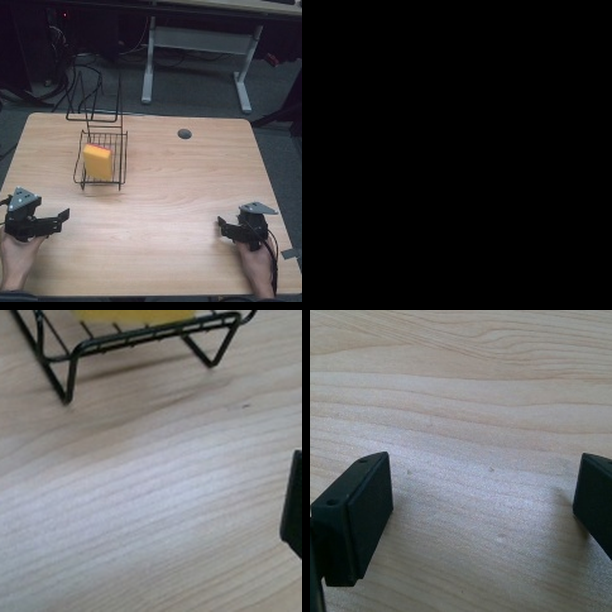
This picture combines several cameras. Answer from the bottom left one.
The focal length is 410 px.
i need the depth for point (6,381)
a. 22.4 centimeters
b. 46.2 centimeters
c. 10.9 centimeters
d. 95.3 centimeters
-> a. 22.4 centimeters
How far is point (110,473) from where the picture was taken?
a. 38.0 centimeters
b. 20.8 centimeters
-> b. 20.8 centimeters
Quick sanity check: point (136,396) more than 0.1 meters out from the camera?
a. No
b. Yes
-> b. Yes
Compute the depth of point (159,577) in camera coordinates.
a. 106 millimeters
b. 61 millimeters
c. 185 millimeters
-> c. 185 millimeters
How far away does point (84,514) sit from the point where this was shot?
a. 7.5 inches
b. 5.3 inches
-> a. 7.5 inches
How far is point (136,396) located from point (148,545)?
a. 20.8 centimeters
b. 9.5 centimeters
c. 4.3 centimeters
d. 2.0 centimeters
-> b. 9.5 centimeters
